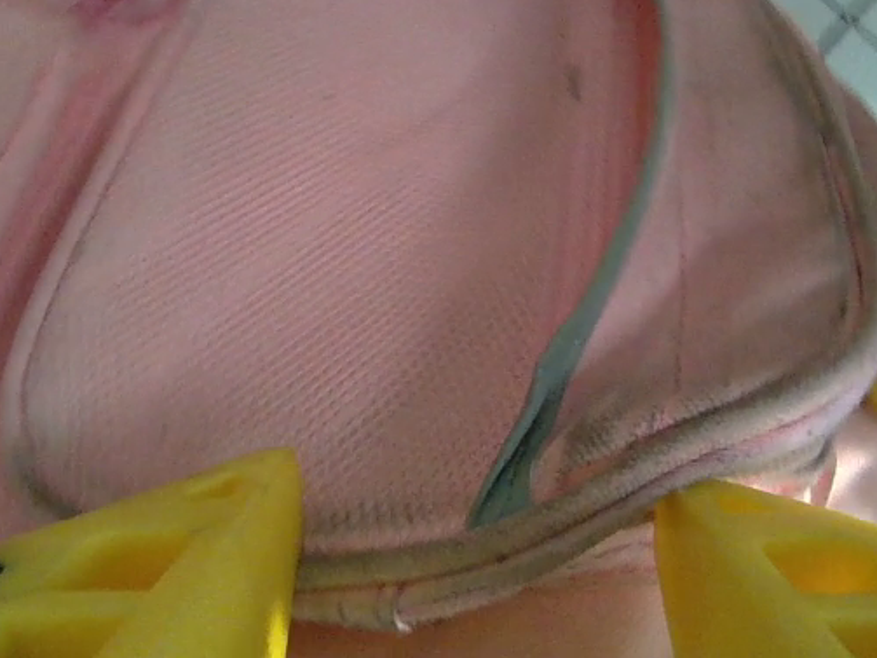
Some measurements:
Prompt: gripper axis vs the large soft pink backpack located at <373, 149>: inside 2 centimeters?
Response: no

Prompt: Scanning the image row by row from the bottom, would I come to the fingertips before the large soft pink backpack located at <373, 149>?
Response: yes

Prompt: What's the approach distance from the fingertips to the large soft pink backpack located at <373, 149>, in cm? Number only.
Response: 7.2

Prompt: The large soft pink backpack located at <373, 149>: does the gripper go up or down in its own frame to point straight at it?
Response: up

